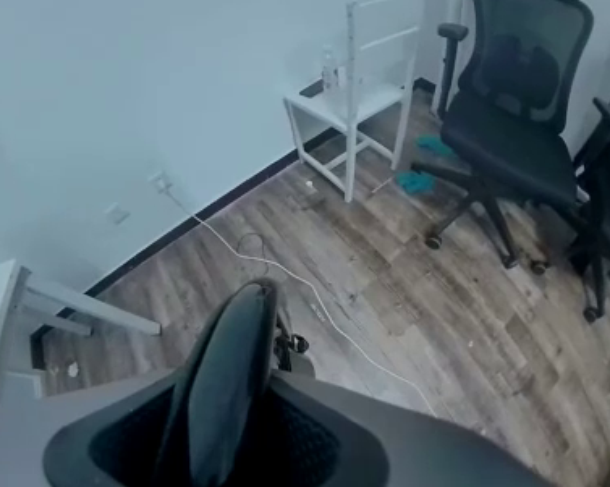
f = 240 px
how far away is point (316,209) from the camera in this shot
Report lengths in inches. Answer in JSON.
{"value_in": 49.5}

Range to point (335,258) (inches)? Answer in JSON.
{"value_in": 44.5}

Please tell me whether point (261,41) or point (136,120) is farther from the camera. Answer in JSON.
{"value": "point (261,41)"}

